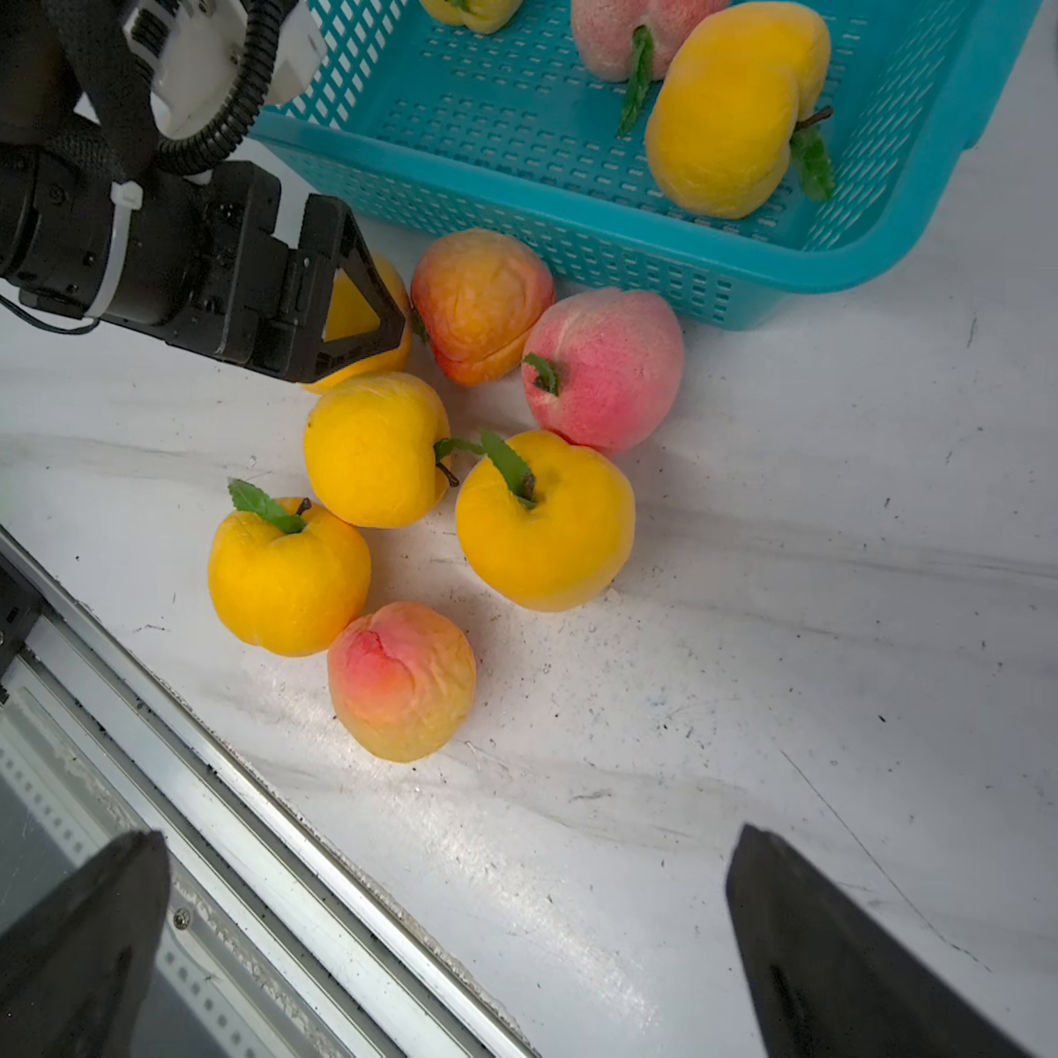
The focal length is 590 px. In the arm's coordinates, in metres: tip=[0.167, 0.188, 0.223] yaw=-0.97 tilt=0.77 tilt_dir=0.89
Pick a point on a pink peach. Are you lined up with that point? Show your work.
Pink peach: pixel (401, 659)
Going straight down, the gripper lands at: (566, 758)
Offset right in the image ≈ -0.062 m
Offset up in the image ≈ 0.041 m
Image right, in the arm's axes = (cos(yaw), sin(yaw)) = (cos(-0.97), sin(-0.97)) = (0.565, -0.825)
Image up, in the arm's axes = (-sin(yaw), cos(yaw)) = (0.825, 0.565)
Move = offset right × image right + offset up × image up = -0.062 × (0.565, -0.825) + 0.041 × (0.825, 0.565) = (-0.001, 0.074) m
Target = tip + move = (0.167, 0.188) + (-0.001, 0.074) = (0.166, 0.262) m
Length of the move = √((-0.001)² + 0.074²) = 0.074 m
Lined up (within 0.02 m)? 0.074 ≥ 0.02, so no
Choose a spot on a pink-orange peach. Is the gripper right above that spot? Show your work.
Pink-orange peach: pixel (483, 288)
Going straight down, the gripper lands at: (566, 758)
Offset right in the image ≈ -0.024 m
Offset up in the image ≈ 0.203 m
Image right, in the arm's axes = (cos(yaw), sin(yaw)) = (cos(-0.97), sin(-0.97)) = (0.565, -0.825)
Image up, in the arm's axes = (-sin(yaw), cos(yaw)) = (0.825, 0.565)
Move = offset right × image right + offset up × image up = -0.024 × (0.565, -0.825) + 0.203 × (0.825, 0.565) = (0.154, 0.134) m
Target = tip + move = (0.167, 0.188) + (0.154, 0.134) = (0.321, 0.322) m
Length of the move = √(0.154² + 0.134²) = 0.204 m
Lined up (within 0.02 m)? 0.204 ≥ 0.02, so no
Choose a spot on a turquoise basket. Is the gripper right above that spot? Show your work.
Turquoise basket: pixel (454, 130)
Going straight down, the gripper lands at: (566, 758)
Offset right in the image ≈ -0.054 m
Offset up in the image ≈ 0.360 m
Image right, in the arm's axes = (cos(yaw), sin(yaw)) = (cos(-0.97), sin(-0.97)) = (0.565, -0.825)
Image up, in the arm's axes = (-sin(yaw), cos(yaw)) = (0.825, 0.565)
Move = offset right × image right + offset up × image up = -0.054 × (0.565, -0.825) + 0.360 × (0.825, 0.565) = (0.266, 0.248) m
Target = tip + move = (0.167, 0.188) + (0.266, 0.248) = (0.433, 0.436) m
Length of the move = √(0.266² + 0.248²) = 0.364 m
Lined up (within 0.02 m)? 0.364 ≥ 0.02, so no
